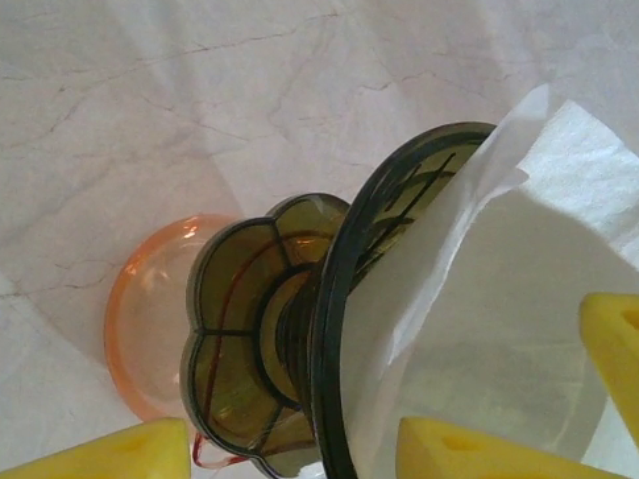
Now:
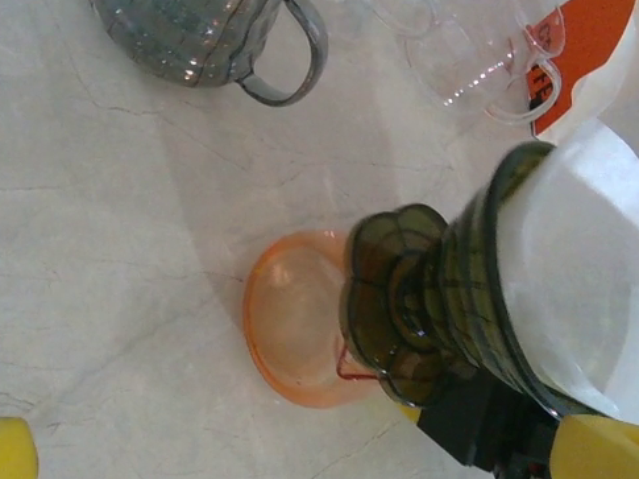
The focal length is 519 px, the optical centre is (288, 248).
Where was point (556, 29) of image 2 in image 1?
out of view
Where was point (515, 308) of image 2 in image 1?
moved
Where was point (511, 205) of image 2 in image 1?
moved
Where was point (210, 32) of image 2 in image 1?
out of view
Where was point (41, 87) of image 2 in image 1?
out of view
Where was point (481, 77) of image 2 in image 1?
out of view
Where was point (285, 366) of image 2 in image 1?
[120, 381]
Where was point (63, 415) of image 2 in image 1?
out of view
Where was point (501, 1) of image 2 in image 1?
out of view
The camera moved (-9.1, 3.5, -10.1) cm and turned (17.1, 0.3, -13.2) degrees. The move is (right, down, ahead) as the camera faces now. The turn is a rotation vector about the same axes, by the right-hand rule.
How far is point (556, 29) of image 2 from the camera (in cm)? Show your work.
Same point in image 1: out of view, so can't triangulate
Depth by eye ~ 53.2 cm
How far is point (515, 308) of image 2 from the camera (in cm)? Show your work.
Same point in image 1: it moved, so can't triangulate
Depth by eye ~ 17.0 cm
